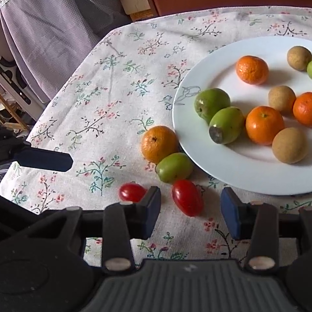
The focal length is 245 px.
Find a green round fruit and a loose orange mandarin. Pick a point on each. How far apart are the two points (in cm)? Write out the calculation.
Green round fruit: at (174, 167), depth ~ 19.5 cm
Loose orange mandarin: at (159, 144), depth ~ 20.8 cm
Difference in the image plane ~ 2.2 cm
Depth difference = 20.8 - 19.5 = 1.3 cm
Distance = sqrt(difference in the image plane**2 + depth difference**2) = sqrt(2.2**2 + 1.3**2) = 2.6 cm
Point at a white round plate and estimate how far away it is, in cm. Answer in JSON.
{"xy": [258, 180], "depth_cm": 17.5}
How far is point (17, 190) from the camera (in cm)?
25.0
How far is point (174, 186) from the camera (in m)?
0.184
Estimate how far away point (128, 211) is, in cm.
9.6
